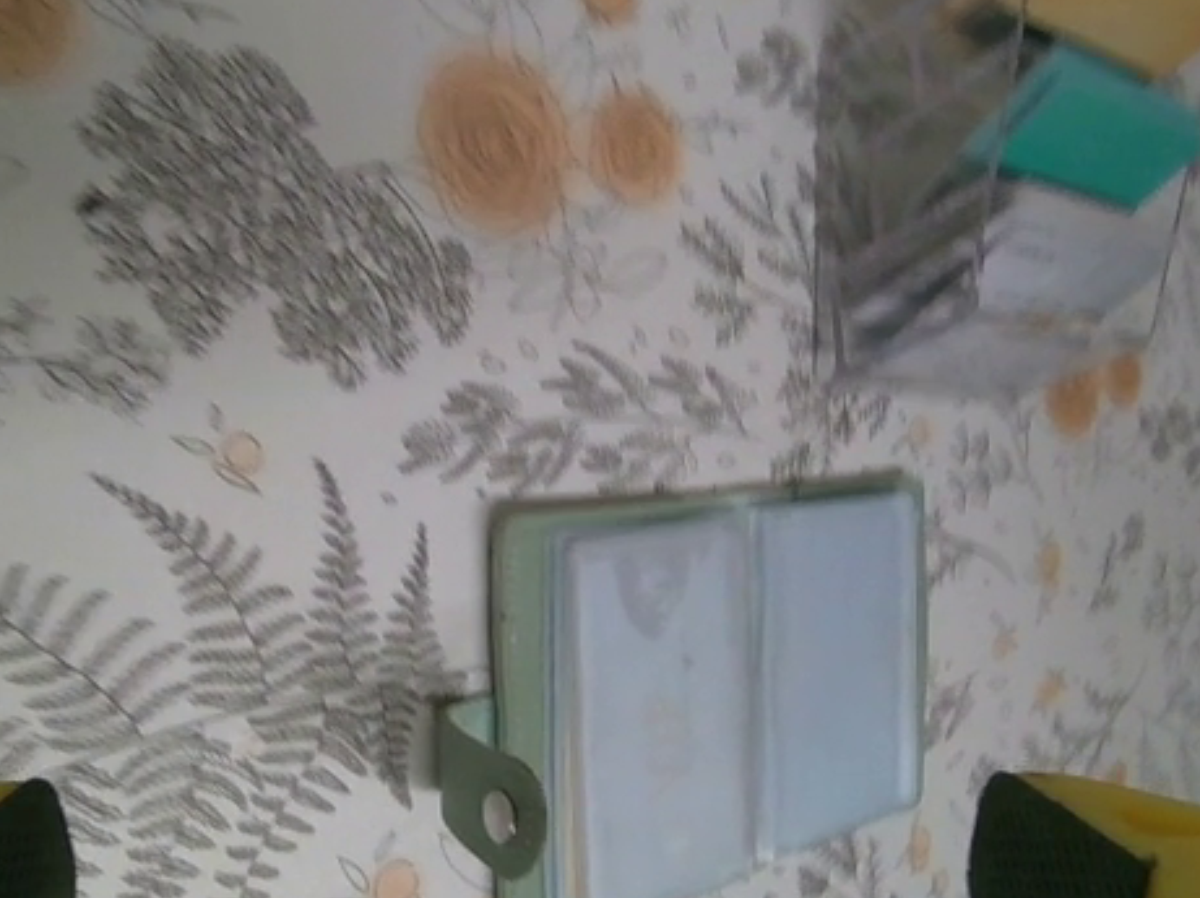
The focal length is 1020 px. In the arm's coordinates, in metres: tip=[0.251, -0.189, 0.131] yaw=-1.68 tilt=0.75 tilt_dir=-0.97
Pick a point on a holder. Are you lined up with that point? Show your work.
Holder: pixel (714, 717)
Going straight down, the gripper lands at: (155, 648)
Offset right in the image: about 0.143 m
Offset up in the image: about -0.035 m
Image right, in the arm's axes = (cos(yaw), sin(yaw)) = (cos(-1.68), sin(-1.68)) = (-0.109, -0.994)
Image up, in the arm's axes = (-sin(yaw), cos(yaw)) = (0.994, -0.109)
Move = offset right * image right + offset up * image up = 0.143 * (-0.109, -0.994) + (-0.035) * (0.994, -0.109) = (-0.050, -0.138) m
Goal = tip + move = (0.251, -0.189) + (-0.050, -0.138) = (0.201, -0.327) m
Length of the move = sqrt((-0.050)^2 + (-0.138)^2) = 0.147 m
Lined up (within 0.02 m)? 0.147 >= 0.02, so no
